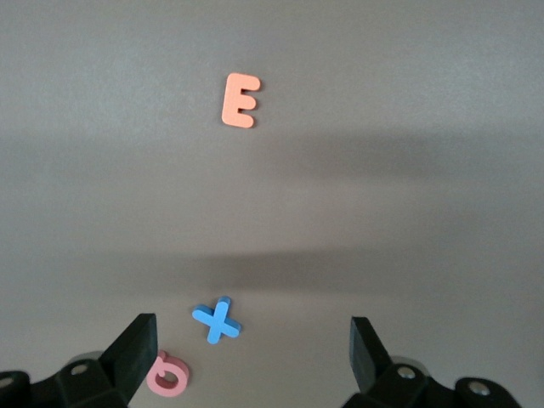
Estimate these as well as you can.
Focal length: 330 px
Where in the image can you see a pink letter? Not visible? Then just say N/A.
(167, 372)
